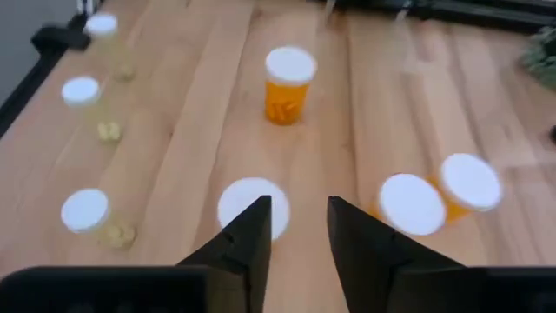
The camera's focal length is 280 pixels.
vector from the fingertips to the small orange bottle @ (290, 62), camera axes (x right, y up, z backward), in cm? (0.1, 10.4, -14.2)
